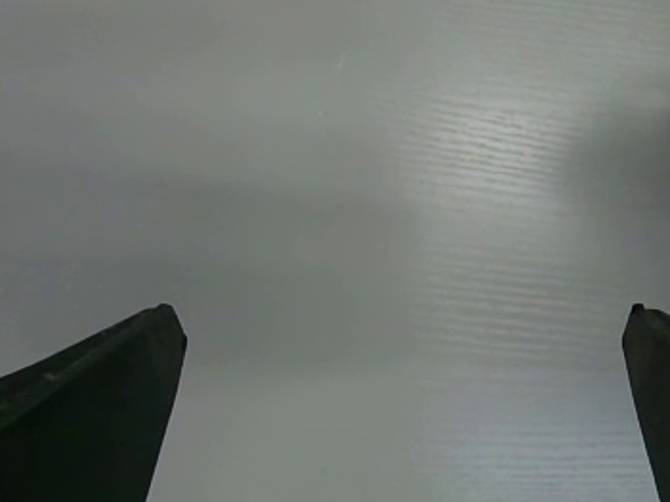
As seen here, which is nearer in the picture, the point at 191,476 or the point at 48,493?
the point at 48,493

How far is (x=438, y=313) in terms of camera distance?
297 mm

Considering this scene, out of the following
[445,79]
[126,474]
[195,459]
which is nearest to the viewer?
[126,474]

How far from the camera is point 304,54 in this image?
0.918 ft

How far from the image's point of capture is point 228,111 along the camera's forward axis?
28.3cm

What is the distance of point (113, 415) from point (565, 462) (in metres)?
0.235

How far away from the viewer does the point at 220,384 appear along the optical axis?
30.0 cm

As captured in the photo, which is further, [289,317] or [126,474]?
[289,317]

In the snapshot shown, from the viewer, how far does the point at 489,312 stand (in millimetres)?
297

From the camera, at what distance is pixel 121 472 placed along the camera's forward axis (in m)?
0.128

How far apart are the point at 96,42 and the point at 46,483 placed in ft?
0.684

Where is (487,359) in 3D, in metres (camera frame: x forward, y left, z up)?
(0.300, -0.062, -0.044)

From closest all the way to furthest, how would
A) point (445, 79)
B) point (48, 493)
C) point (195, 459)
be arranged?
1. point (48, 493)
2. point (445, 79)
3. point (195, 459)

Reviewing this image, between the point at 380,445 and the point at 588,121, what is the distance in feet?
0.508

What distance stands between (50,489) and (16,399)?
1.3cm

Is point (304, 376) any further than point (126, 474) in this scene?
Yes

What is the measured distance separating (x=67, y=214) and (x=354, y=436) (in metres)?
0.138

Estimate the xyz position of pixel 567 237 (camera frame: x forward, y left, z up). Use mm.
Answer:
(292, -94, 5)

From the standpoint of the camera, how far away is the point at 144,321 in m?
0.140

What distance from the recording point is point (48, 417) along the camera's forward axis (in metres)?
0.105

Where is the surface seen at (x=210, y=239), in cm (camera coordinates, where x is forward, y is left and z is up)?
(29.1, 4.6, 0.4)

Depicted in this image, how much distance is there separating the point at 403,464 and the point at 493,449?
0.124 feet

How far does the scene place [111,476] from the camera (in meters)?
0.124
